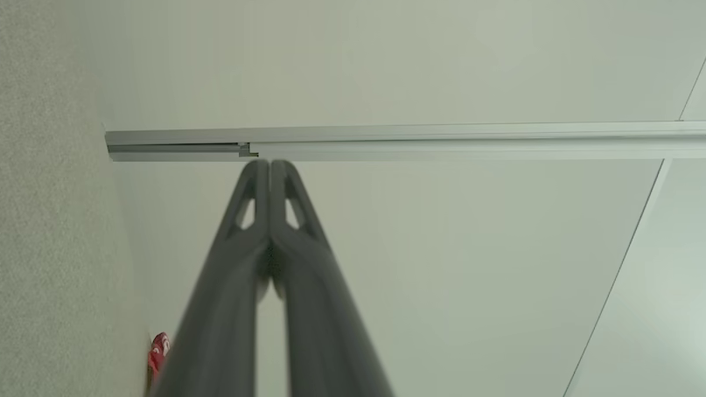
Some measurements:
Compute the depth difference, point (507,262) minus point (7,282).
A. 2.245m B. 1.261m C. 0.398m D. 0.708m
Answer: D
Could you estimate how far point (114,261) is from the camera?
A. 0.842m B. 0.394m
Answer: B
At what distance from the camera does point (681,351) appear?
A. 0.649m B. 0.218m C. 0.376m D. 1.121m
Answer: D
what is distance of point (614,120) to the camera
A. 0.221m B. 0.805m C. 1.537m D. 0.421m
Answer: B
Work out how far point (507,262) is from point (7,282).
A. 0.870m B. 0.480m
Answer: A
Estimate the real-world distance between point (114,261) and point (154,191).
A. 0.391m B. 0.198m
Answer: A
